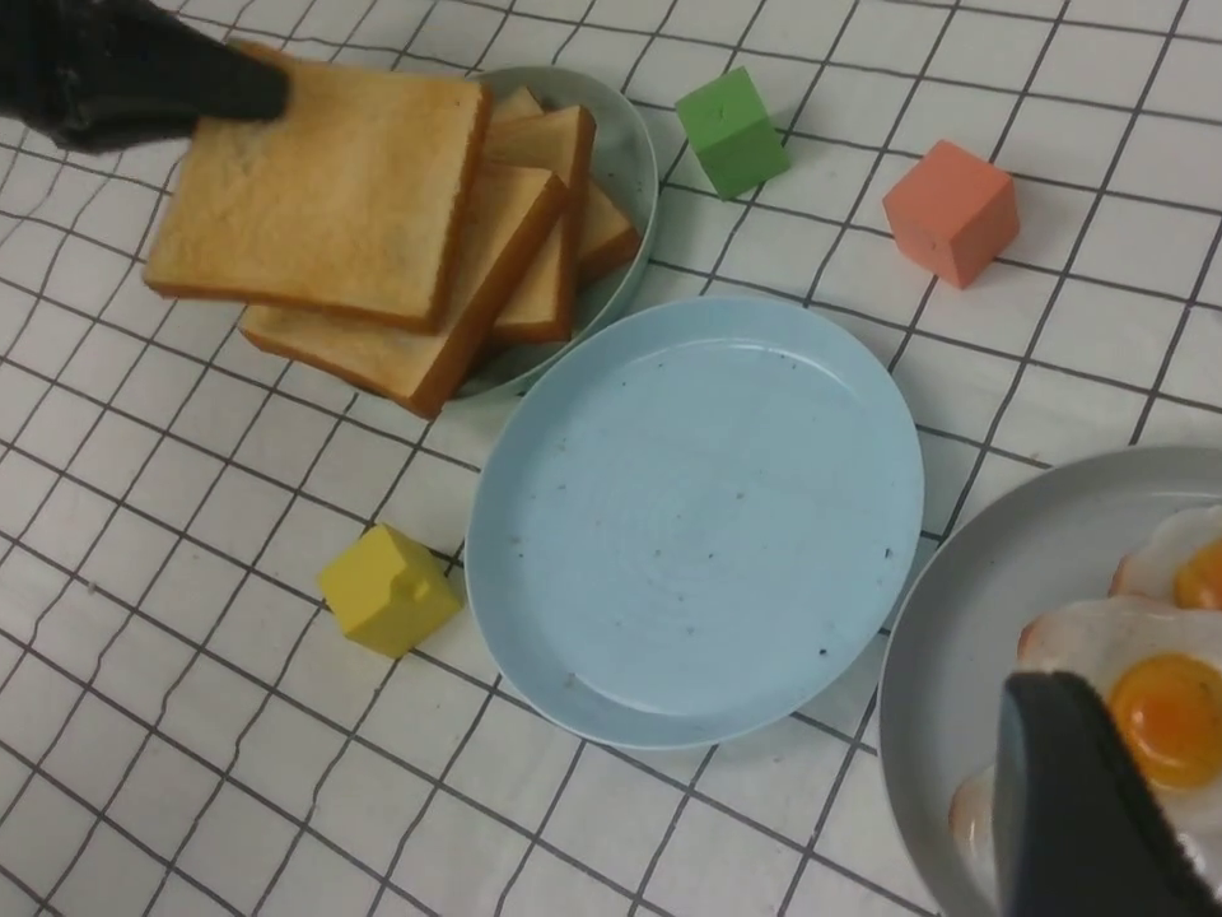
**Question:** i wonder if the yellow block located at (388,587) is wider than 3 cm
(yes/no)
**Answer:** Yes

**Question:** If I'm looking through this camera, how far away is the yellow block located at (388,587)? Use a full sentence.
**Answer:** The yellow block located at (388,587) appears at a camera distance of 45.5 cm.

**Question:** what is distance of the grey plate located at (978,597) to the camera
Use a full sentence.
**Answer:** Looking through the camera, the grey plate located at (978,597) is about 40.7 cm away.

